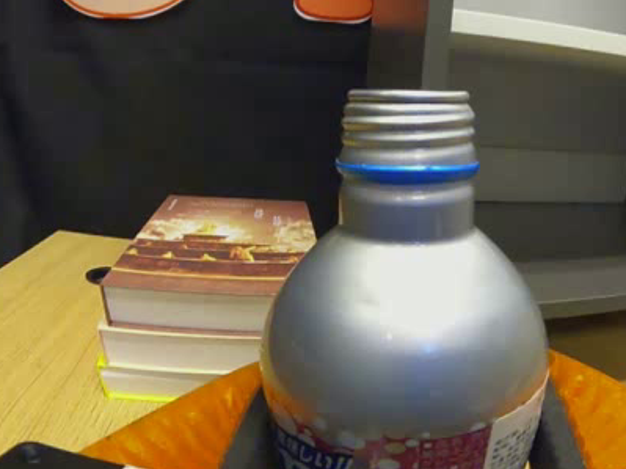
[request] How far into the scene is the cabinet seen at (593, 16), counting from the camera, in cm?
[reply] Estimated at 49.4 centimetres.
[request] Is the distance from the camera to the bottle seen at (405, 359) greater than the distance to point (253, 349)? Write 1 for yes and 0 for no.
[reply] 0
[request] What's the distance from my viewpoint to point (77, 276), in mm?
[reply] I'd estimate 589 millimetres.
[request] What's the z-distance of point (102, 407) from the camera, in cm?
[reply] About 36.6 centimetres from the camera.
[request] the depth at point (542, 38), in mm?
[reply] Somewhere near 255 millimetres.
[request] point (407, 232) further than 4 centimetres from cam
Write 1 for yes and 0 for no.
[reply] 1
